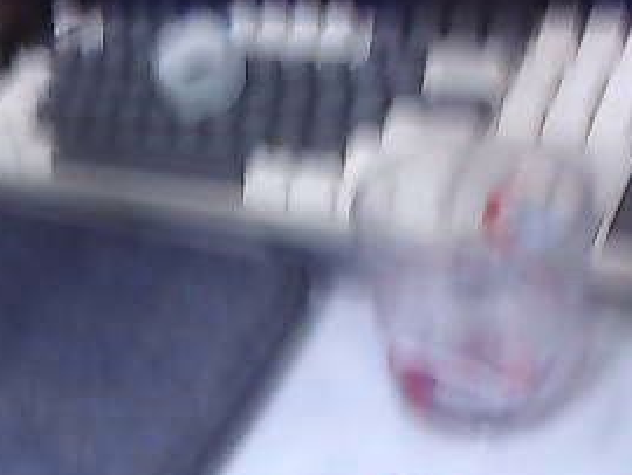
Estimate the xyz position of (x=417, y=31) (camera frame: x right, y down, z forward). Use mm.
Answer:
(49, -100, 540)

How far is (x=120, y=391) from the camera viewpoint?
42.4 cm

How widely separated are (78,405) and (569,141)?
232 millimetres

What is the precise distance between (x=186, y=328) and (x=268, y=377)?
0.133 feet

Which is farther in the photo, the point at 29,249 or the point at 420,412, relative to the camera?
the point at 29,249

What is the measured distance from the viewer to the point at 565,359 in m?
0.392

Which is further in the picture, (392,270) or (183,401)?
(183,401)

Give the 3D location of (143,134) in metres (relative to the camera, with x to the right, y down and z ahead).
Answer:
(-0.088, -0.053, 0.544)

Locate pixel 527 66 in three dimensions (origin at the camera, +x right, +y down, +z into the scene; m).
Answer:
(0.094, -0.076, 0.502)

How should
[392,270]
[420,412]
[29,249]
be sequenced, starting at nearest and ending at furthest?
[392,270] → [420,412] → [29,249]

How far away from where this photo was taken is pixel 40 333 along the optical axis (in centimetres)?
46.0

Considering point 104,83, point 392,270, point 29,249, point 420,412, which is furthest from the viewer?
point 104,83

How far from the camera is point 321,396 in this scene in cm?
43.4

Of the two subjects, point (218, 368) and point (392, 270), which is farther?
point (218, 368)

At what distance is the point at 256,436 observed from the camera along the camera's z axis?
16.59 inches

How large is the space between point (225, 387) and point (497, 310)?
11.7 centimetres

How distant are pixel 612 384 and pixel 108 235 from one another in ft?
0.780

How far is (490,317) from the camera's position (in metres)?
0.363

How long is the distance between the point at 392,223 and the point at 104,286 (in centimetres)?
14.5

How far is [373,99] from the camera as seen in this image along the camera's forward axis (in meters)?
0.513

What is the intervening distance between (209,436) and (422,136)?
171 mm

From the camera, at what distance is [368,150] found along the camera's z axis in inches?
19.32

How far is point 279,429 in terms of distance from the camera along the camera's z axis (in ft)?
1.388
